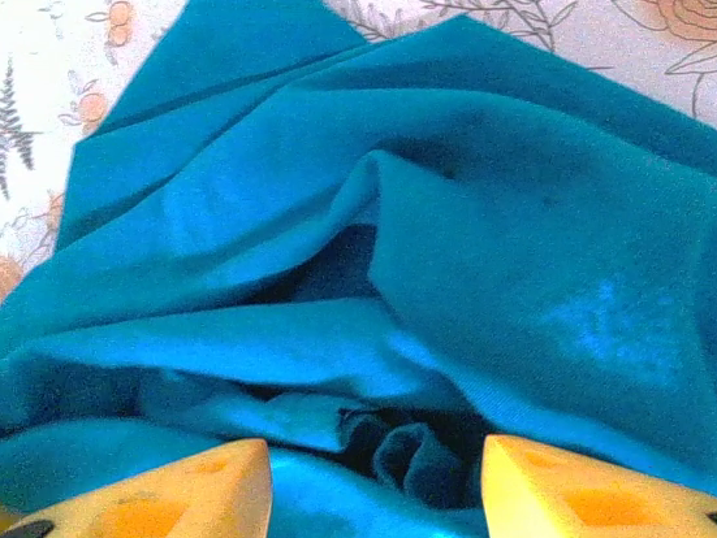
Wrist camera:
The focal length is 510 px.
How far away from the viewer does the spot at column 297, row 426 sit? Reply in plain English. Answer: The distance from the camera to the spot at column 297, row 426 is 120 mm.
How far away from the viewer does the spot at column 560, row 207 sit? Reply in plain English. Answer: The distance from the camera to the spot at column 560, row 207 is 114 mm.
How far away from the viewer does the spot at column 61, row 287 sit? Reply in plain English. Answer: The distance from the camera to the spot at column 61, row 287 is 172 mm.
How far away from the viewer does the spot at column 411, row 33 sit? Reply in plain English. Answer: The distance from the camera to the spot at column 411, row 33 is 145 mm.
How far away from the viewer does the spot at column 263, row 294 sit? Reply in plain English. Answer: The distance from the camera to the spot at column 263, row 294 is 157 mm.
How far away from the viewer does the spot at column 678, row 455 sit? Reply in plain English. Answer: The distance from the camera to the spot at column 678, row 455 is 95 mm.
